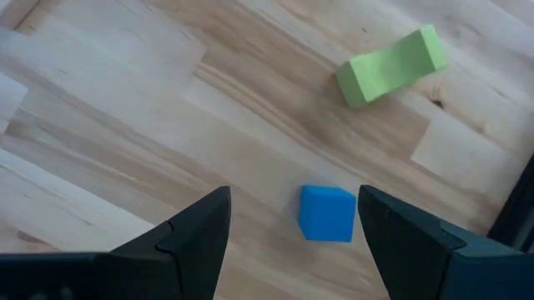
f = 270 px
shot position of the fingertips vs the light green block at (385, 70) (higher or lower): lower
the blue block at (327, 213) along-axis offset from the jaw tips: 5.0 centimeters
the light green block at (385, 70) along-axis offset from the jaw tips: 9.3 centimeters
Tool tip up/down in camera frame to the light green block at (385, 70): up
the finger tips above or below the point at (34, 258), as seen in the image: above
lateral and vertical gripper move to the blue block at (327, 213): right: 2.5 centimeters and down: 4.1 centimeters
